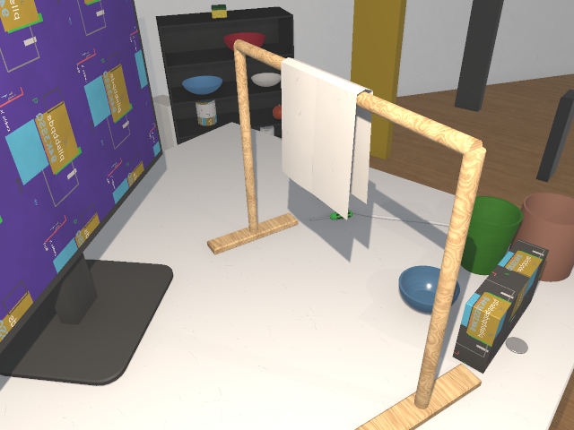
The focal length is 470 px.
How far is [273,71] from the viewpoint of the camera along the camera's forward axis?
2269mm

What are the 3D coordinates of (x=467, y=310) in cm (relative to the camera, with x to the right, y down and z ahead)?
(20.5, 10.8, 53.1)

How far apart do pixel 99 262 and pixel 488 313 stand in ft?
1.855

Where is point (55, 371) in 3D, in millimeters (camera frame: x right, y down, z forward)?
(-279, 188, 564)

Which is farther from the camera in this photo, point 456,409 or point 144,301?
point 144,301

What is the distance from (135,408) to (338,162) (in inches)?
14.05

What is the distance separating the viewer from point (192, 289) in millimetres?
694

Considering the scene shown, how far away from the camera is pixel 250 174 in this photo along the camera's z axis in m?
0.732

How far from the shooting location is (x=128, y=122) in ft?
2.347

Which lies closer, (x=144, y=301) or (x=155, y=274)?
(x=144, y=301)

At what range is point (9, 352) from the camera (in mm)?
590

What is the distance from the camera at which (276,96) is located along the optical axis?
234.1 centimetres

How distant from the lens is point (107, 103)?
2.132 feet

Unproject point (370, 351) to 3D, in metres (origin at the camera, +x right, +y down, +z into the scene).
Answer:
(0.105, 0.172, 0.589)

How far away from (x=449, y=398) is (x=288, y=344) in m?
0.201

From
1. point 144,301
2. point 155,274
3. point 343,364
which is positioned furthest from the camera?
point 155,274

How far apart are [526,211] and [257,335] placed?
418 millimetres

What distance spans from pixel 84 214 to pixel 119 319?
5.85 inches

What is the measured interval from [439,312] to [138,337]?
38.3 cm

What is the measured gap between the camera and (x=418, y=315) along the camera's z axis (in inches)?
25.13

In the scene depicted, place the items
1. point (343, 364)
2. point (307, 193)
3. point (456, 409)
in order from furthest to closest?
point (307, 193)
point (343, 364)
point (456, 409)

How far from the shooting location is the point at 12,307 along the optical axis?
485 mm
